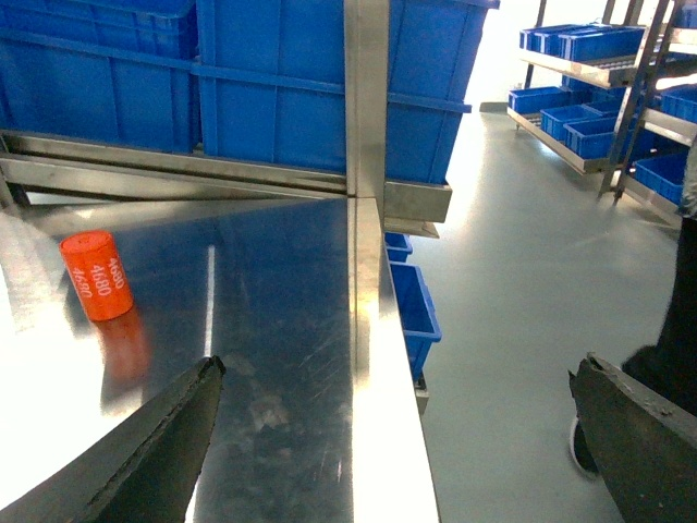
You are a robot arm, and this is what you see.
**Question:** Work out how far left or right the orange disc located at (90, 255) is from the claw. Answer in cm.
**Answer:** My estimate is 26.7 cm left.

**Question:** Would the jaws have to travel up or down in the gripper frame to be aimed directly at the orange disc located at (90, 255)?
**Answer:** Shift down.

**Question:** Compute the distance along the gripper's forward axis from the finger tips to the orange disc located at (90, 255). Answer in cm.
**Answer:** The orange disc located at (90, 255): 28.9 cm.

